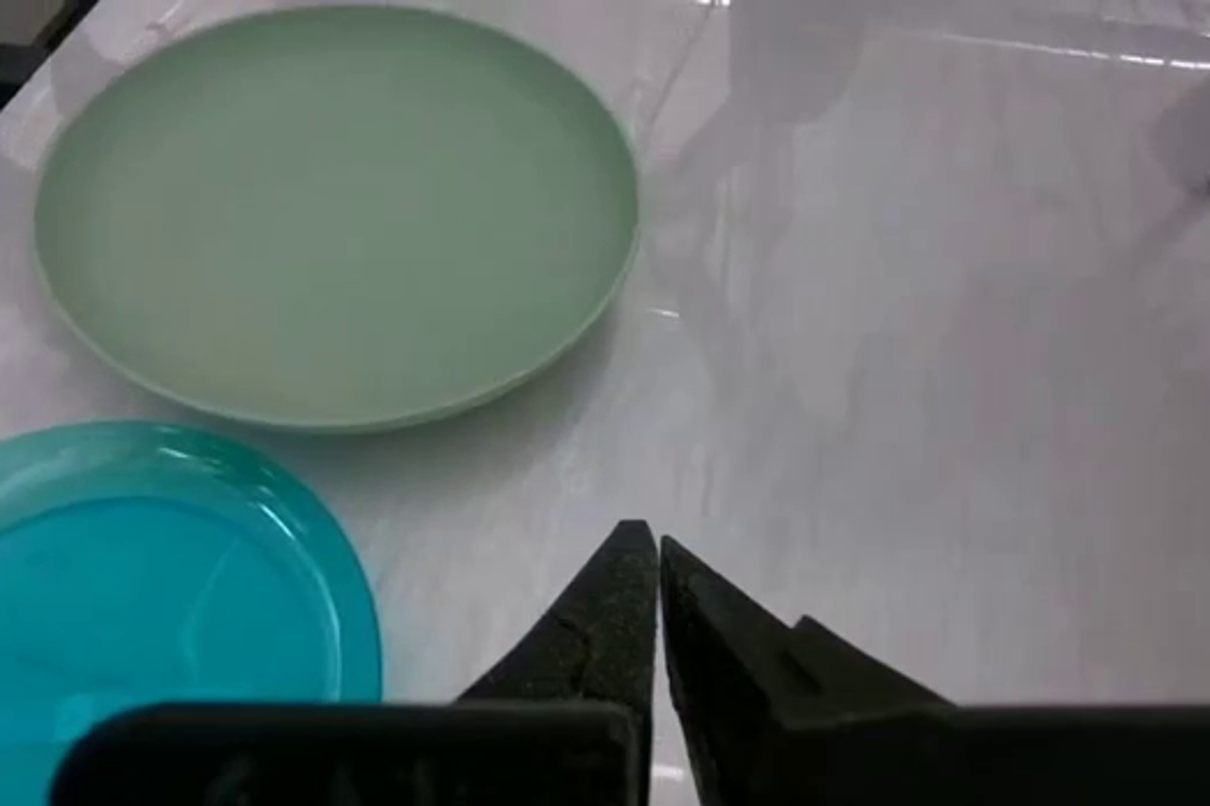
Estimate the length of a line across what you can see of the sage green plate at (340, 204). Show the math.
Actual size: about 18.6 cm
Opposite edges: (35, 218), (636, 218)
Size in the image = 636 - 35 = 601 px
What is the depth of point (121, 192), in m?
0.251
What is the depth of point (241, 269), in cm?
25.5
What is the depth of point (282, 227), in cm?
26.8
